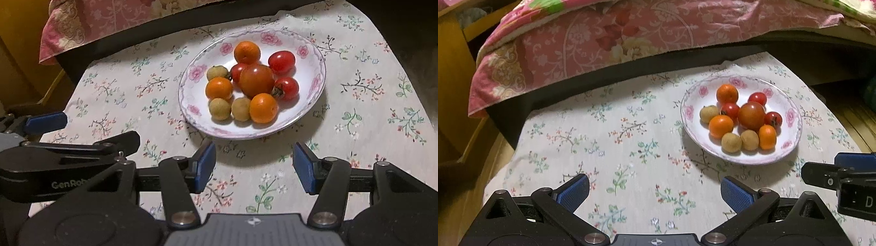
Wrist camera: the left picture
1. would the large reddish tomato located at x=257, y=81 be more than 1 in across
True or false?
True
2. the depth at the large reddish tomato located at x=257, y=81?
Around 0.264 m
